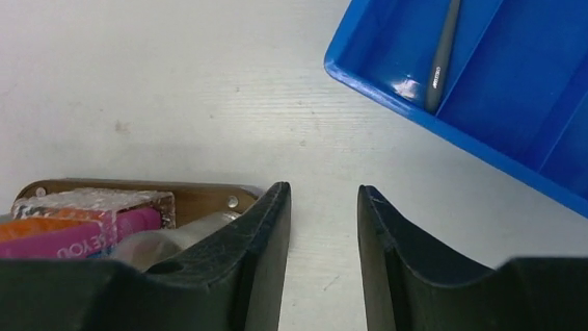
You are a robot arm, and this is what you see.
How far in front of the tool tip does the thin grey-handled toothbrush sit along the gripper's pointing direction, ignoring sideways offset?
Counting only the direction the gripper points, the thin grey-handled toothbrush is ahead of the jaw tips by 203 mm.

How far in front of the tool tip does the blue rectangular plastic bin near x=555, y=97 sit along the gripper's pointing direction, ignoring sideways offset?
Counting only the direction the gripper points, the blue rectangular plastic bin is ahead of the jaw tips by 168 mm.

Can you see if the blue rectangular plastic bin is left of the fingertips?
nope

